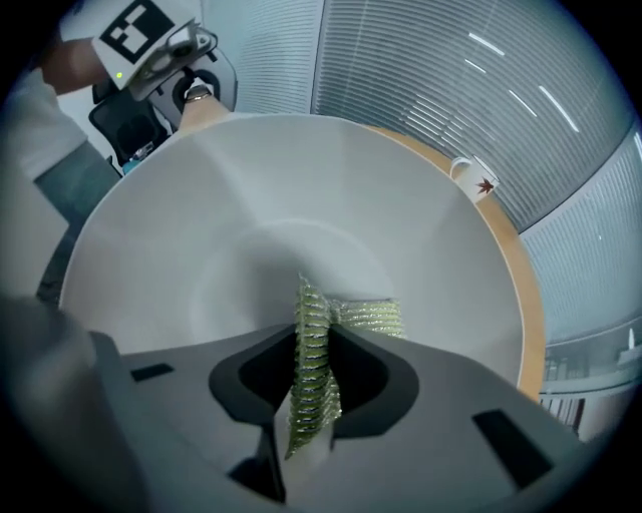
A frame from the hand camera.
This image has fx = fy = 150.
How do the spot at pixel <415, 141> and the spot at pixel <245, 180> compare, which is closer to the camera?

spot at pixel <245, 180>

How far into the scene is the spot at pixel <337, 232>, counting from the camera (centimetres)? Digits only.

15.0

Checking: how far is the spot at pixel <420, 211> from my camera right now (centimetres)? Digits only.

12.4

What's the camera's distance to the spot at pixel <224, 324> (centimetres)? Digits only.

11.4

